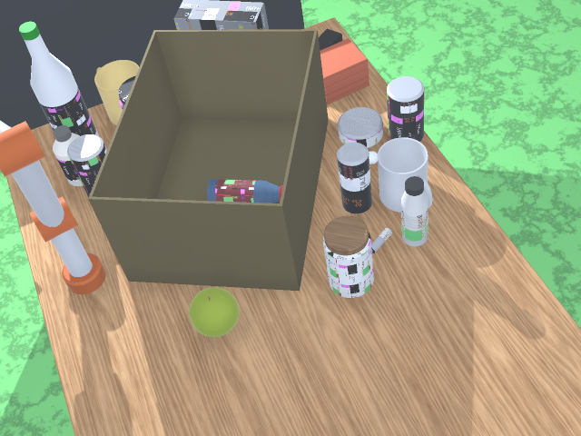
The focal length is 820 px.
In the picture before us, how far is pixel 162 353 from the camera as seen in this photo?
1306 millimetres

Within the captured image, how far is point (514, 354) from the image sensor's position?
4.031 ft

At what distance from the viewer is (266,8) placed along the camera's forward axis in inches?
78.95

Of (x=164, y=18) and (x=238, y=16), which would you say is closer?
(x=238, y=16)

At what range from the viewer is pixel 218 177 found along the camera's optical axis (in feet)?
5.014

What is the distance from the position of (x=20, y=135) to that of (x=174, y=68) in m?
0.550

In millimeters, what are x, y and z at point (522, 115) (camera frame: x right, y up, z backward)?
(709, 312, -2494)

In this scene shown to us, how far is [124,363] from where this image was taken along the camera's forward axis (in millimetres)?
1303

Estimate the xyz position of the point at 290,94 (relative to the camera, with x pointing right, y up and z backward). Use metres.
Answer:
(0.001, 0.235, -1.547)

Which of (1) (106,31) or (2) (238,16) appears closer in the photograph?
(2) (238,16)

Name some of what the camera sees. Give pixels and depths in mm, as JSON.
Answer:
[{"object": "bottle", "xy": [414, 213], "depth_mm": 1308}, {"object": "jar", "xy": [349, 256], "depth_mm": 1239}]

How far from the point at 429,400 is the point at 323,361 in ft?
0.565

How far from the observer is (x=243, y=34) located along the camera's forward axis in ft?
4.762

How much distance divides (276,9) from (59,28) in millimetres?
528

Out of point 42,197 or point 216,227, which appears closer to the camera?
point 42,197

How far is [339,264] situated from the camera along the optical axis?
1255 millimetres

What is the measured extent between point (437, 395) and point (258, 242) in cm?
35.2

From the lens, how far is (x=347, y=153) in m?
1.346
